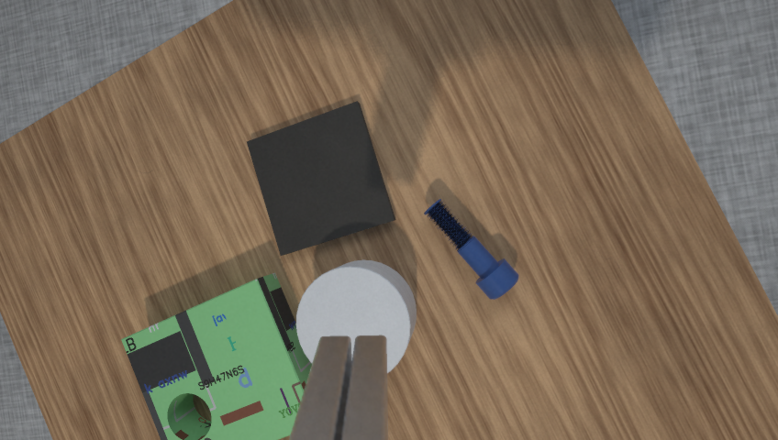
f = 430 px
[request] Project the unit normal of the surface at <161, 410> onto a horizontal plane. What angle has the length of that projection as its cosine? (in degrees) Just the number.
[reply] 90
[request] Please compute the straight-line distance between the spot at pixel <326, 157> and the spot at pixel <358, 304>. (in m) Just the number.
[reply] 0.07
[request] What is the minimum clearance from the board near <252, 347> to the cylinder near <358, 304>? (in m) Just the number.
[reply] 0.01
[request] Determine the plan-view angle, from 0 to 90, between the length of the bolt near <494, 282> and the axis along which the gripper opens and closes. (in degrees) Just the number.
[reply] 49
